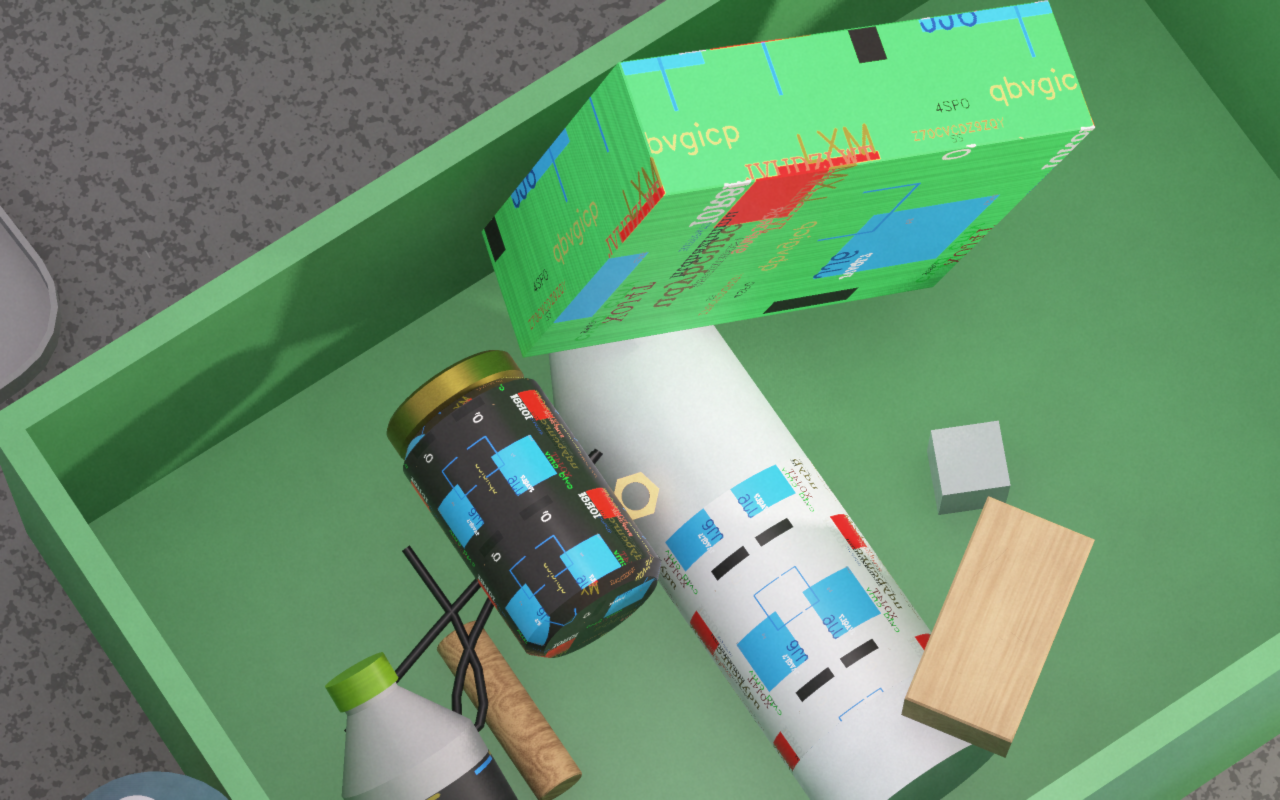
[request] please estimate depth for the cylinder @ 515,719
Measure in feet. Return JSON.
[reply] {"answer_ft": 7.5}
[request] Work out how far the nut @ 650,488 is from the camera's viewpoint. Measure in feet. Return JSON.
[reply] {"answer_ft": 7.4}
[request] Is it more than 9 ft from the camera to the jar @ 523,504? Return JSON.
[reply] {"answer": false}
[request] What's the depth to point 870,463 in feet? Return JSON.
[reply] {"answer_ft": 7.7}
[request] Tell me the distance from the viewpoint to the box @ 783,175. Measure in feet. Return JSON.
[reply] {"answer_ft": 6.9}
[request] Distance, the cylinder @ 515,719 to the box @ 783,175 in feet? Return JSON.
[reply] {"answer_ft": 1.0}
